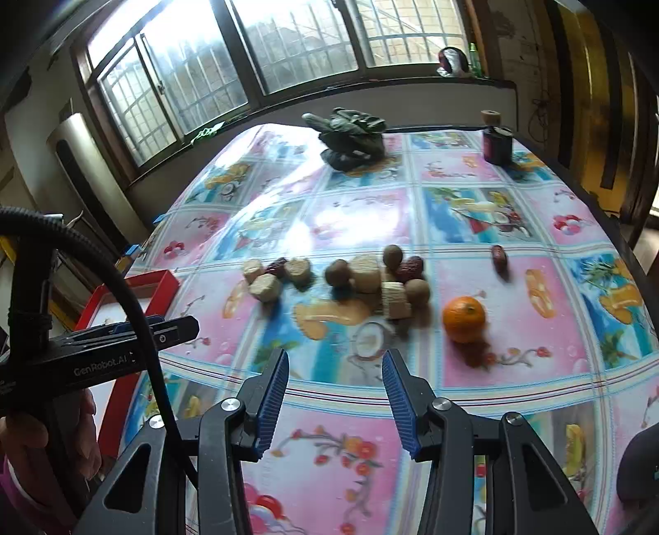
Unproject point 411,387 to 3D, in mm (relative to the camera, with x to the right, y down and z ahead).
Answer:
(30, 35, 87)

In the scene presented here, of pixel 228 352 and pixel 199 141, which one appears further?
pixel 199 141

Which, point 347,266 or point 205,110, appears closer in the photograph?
point 347,266

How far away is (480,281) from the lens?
197 mm

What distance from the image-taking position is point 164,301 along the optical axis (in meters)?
0.292

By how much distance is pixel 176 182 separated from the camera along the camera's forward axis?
1435mm

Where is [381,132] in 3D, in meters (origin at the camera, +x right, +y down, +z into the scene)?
(0.097, -0.311, 0.417)

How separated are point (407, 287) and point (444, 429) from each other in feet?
0.457

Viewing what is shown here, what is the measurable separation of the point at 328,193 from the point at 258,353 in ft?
0.874

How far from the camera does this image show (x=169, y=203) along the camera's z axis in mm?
1558

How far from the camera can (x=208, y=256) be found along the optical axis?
35.1 centimetres

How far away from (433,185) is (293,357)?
293 millimetres

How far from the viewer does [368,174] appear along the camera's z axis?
15.26 inches

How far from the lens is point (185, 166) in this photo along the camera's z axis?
1344 mm

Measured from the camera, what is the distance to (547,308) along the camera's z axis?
0.157 meters

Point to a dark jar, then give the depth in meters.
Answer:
(497, 144), 0.300 meters

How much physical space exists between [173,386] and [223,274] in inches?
6.10

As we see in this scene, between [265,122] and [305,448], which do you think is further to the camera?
[265,122]
